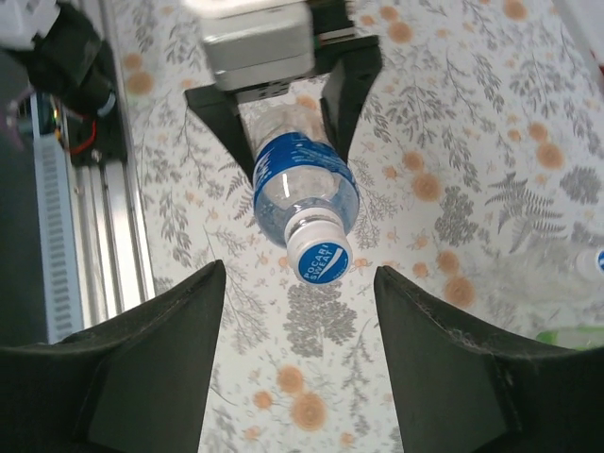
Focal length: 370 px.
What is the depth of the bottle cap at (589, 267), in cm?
34.6
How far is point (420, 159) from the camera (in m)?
0.524
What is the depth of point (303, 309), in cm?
46.0
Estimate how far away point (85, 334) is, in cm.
7.9
